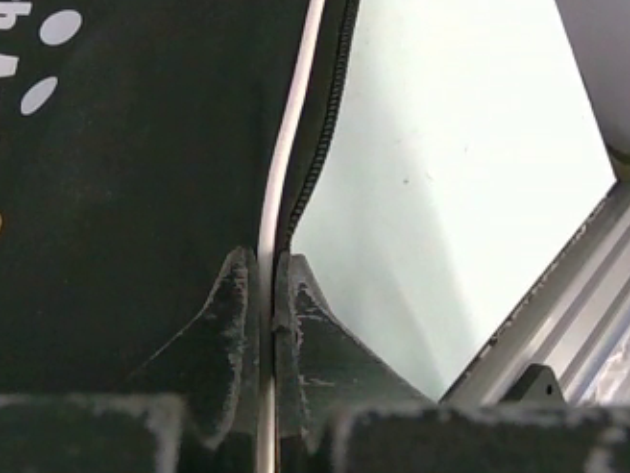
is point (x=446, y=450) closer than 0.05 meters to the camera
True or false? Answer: true
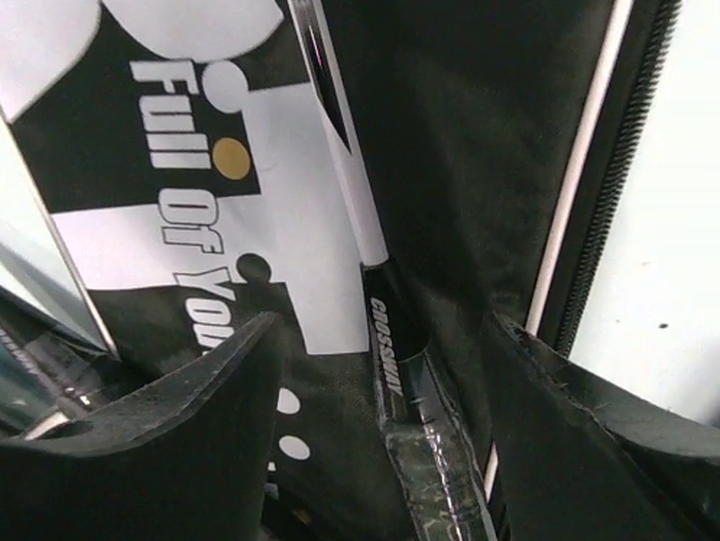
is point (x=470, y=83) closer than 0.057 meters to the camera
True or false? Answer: false
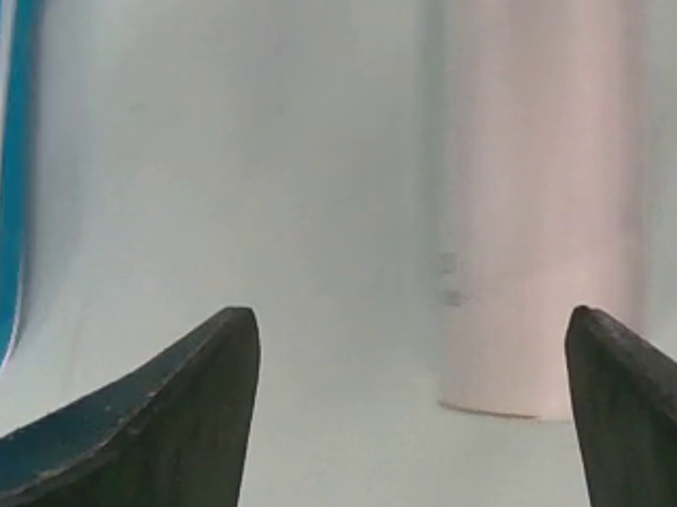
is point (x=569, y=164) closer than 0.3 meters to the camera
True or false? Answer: true
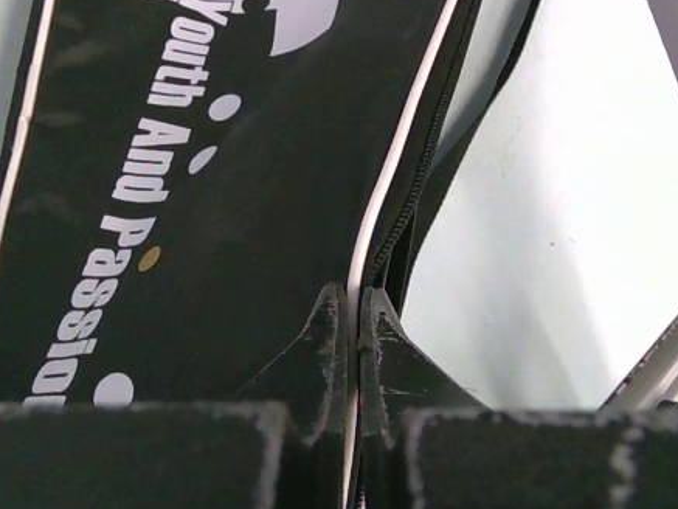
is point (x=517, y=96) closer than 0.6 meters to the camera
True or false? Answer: true
